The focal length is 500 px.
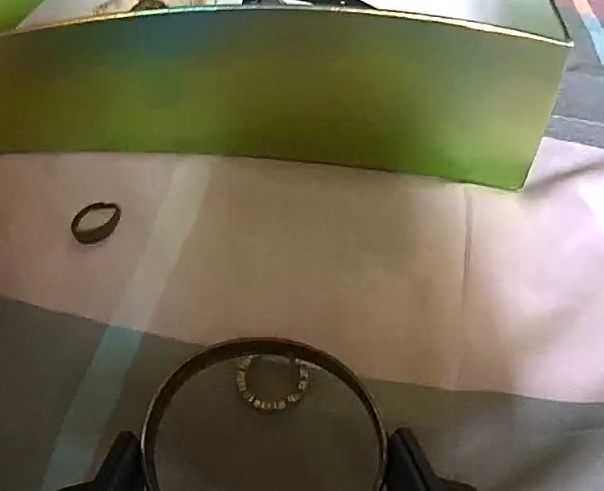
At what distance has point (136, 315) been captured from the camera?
0.17 m

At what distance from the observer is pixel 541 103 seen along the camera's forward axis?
15.6 centimetres

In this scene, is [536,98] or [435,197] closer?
[536,98]

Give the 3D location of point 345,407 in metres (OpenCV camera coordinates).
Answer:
(0.013, 0.048, 0.145)

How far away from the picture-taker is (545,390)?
142 millimetres

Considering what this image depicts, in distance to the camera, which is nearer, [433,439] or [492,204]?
[433,439]

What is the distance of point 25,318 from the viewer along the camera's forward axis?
0.17 m

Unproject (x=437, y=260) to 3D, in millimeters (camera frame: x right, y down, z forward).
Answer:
(48, 4, 174)

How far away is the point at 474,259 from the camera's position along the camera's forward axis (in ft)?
0.57

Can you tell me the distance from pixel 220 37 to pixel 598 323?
0.539 feet

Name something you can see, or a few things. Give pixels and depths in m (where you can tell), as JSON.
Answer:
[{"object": "silver bangle", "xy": [265, 450]}, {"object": "green box", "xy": [261, 84], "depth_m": 0.175}, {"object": "dark ring", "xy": [96, 223]}, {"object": "small beaded ring", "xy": [273, 384]}]

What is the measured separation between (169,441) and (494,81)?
15.7 cm

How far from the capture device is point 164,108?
0.19 meters

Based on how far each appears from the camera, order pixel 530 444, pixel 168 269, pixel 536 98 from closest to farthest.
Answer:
pixel 530 444 → pixel 536 98 → pixel 168 269

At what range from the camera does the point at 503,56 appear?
0.476 ft

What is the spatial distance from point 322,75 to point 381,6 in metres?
0.16

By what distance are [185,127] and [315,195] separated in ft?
0.20

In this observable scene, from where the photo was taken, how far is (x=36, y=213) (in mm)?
200
